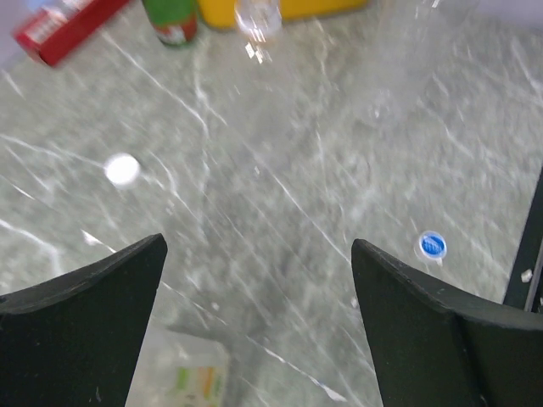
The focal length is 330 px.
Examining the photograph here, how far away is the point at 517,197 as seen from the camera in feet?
1.28

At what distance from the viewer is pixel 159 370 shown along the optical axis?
1.035 ft

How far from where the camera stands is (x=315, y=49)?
0.49 metres

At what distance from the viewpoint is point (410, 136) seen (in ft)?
1.40

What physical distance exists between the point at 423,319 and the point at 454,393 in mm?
17

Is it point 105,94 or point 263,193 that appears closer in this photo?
point 263,193

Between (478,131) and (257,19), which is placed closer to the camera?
(257,19)

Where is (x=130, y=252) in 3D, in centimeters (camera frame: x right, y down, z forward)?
(-5.0, 1.7, 11.8)

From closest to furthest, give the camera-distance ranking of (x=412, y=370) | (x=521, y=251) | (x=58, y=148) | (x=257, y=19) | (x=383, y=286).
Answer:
(x=412, y=370) < (x=383, y=286) < (x=257, y=19) < (x=521, y=251) < (x=58, y=148)

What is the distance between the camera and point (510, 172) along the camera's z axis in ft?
1.33

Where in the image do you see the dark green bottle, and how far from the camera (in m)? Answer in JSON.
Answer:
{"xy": [170, 13], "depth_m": 0.440}

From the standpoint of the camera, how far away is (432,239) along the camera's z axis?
1.167 feet

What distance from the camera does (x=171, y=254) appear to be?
14.25 inches

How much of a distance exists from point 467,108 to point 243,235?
34.7 centimetres

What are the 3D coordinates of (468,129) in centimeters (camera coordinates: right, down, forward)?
(26.0, -10.0, 43.2)

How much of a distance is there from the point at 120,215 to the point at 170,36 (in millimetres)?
268

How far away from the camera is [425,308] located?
0.08 m

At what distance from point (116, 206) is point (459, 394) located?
15.24 inches
